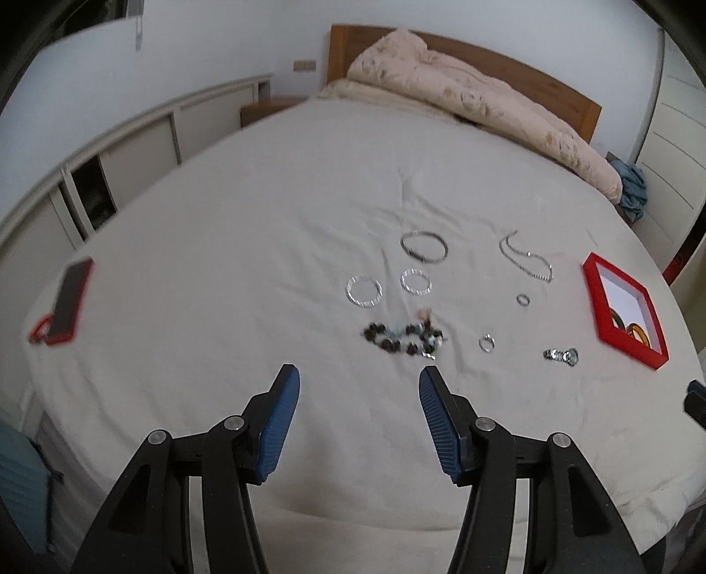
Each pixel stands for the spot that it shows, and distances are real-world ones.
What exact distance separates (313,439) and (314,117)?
3.424ft

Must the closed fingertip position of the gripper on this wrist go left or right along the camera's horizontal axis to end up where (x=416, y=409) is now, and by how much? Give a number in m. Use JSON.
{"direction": "right", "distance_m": 0.051}

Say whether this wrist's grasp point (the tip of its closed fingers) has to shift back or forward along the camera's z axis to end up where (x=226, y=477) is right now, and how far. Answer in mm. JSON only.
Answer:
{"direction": "back", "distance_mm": 79}

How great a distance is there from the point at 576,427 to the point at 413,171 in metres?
0.567

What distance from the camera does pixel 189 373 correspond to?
220 mm

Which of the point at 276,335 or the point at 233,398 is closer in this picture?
the point at 233,398

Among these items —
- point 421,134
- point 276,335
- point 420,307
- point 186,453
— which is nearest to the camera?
point 186,453

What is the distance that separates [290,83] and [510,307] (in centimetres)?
205.4

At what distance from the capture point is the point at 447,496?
0.175m

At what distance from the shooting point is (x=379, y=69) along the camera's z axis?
3.292 ft

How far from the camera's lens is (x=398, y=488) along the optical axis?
0.180m

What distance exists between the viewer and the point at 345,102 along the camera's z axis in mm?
1088

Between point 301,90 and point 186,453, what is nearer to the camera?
point 186,453

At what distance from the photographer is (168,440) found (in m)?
0.061

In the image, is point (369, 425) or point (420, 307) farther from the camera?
point (420, 307)

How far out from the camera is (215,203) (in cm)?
41.1

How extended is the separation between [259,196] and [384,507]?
0.475 metres

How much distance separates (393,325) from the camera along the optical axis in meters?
0.285

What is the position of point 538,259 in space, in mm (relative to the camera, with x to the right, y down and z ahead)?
(317, -73, 401)

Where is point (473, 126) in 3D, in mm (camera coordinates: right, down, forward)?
(579, -888, 1087)

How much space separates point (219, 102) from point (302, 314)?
1604mm

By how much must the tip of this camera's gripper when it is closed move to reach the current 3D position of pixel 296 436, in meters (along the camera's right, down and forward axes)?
(-0.052, 0.078, 0.071)

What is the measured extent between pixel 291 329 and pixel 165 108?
132.5cm

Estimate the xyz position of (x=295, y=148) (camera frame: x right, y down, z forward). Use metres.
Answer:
(-0.162, -0.387, 0.600)

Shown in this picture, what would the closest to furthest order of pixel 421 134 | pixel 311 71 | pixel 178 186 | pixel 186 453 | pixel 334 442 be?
pixel 186 453, pixel 334 442, pixel 178 186, pixel 421 134, pixel 311 71

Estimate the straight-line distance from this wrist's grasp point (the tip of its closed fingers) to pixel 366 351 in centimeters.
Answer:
13.2

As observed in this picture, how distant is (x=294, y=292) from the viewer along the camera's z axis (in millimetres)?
299
